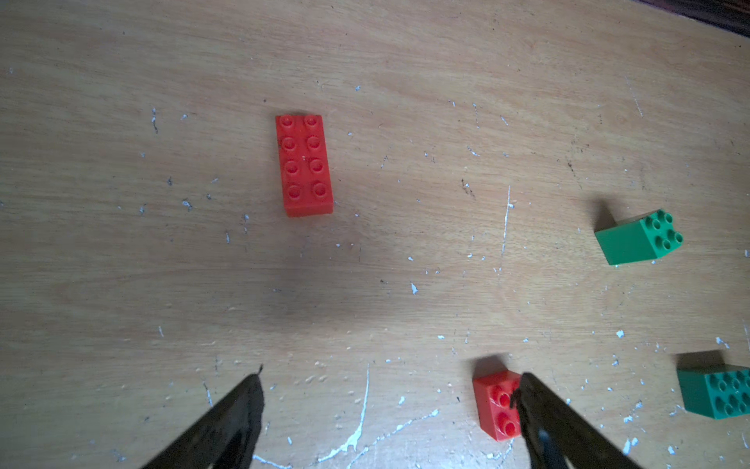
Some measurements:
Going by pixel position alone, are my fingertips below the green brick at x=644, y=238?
Yes.
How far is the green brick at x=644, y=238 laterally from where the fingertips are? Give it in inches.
8.3 in right.
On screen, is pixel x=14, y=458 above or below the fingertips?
Below.
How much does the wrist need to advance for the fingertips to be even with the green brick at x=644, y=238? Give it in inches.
Roughly 5.0 in.
